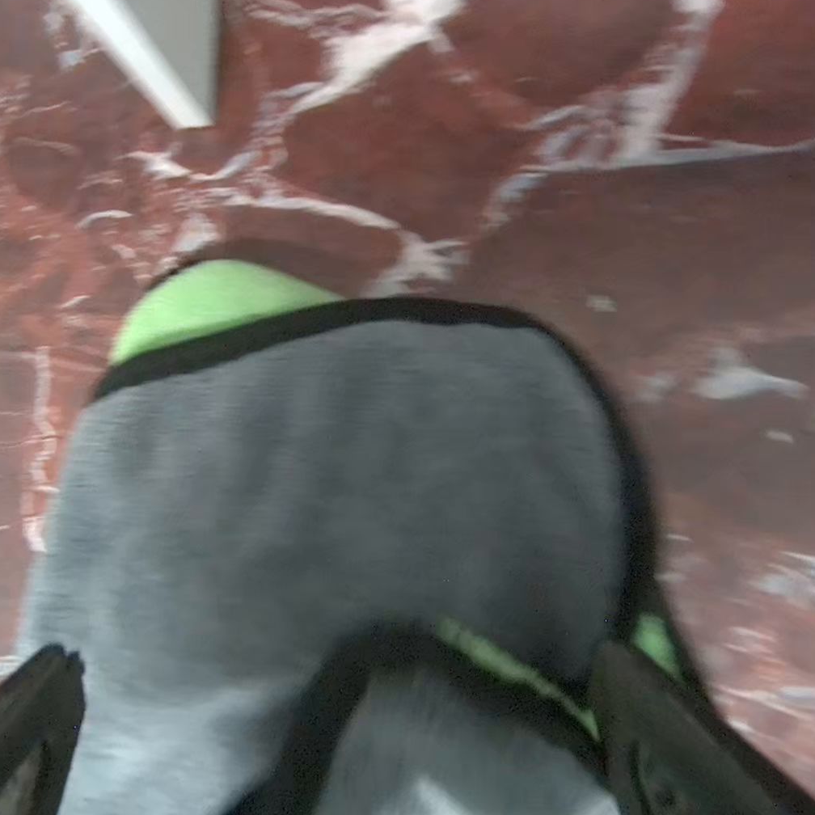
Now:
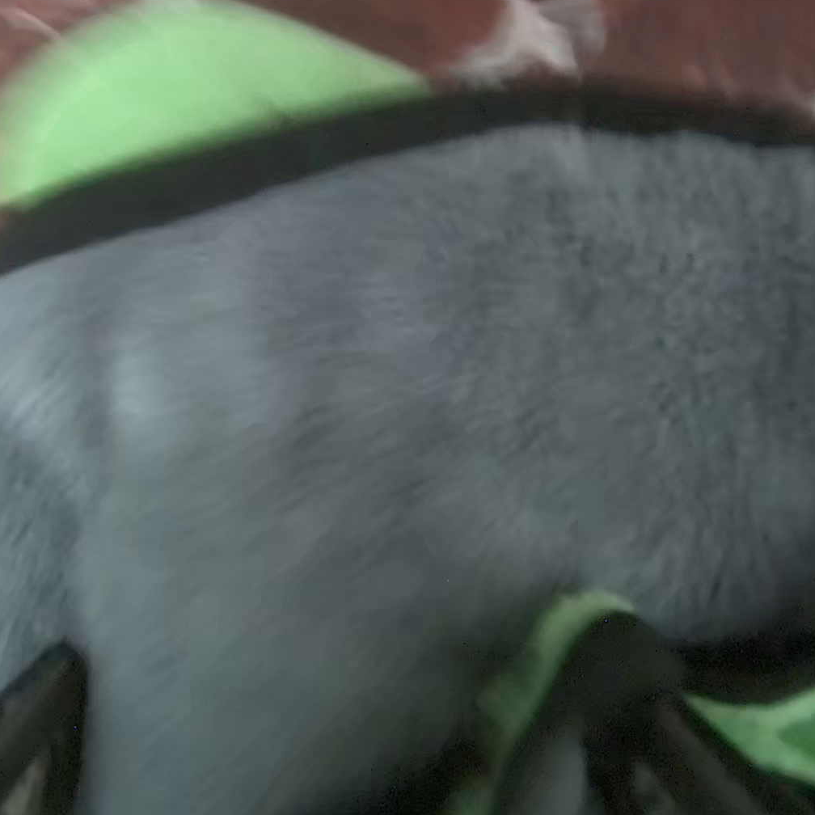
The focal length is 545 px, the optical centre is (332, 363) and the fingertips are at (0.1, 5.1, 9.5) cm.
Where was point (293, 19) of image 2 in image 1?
[270, 268]
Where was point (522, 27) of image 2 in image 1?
[417, 258]
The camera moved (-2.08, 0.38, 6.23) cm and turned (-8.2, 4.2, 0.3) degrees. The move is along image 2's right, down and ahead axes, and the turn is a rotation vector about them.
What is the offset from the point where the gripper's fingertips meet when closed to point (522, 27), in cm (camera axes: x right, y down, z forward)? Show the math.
Same point in image 1: (417, 258)
Lens distortion: small
Without the rotation = (417, 258) rotated by (8.2, -4.2, -0.3) degrees = (378, 175)
Disparity in y = 175 - 27 = 148 px
Pixels from centre = 175 - 363 = -188 px
Depth = (focal length × move down - pixels from centre × move ahead) / disparity = (545 × 0.38 - (-188) × 6.23) / 148 = (207.1 - (-1171.24)) / 148 = 1378.34 / 148 = 9.3 cm
Right of the camera ≈ 3.3 cm
Down from the camera ≈ -5.4 cm
Offset = (right, down, depth) - fingertips = (3.3, -5.4, 9.3) - (0.1, 5.1, 9.5) = (3.2, -10.5, -0.2) cm
If I closed now, would that point be between the fingertips? no
